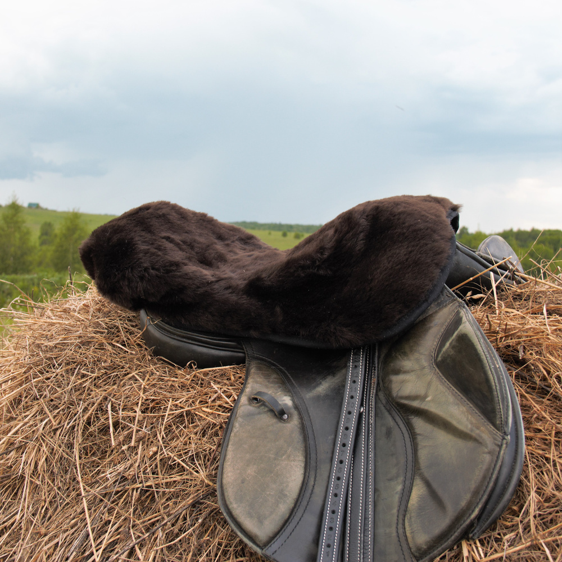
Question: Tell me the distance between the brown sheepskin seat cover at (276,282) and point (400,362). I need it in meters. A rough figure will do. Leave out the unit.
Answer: 0.18

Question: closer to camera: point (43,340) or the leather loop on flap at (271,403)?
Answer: leather loop on flap at (271,403)

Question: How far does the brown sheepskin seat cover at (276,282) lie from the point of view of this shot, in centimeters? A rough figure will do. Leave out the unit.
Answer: 60

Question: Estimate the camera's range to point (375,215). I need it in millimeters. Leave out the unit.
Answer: 587

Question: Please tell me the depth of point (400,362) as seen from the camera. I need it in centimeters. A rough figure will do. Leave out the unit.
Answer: 55

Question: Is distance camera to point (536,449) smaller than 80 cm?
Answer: yes

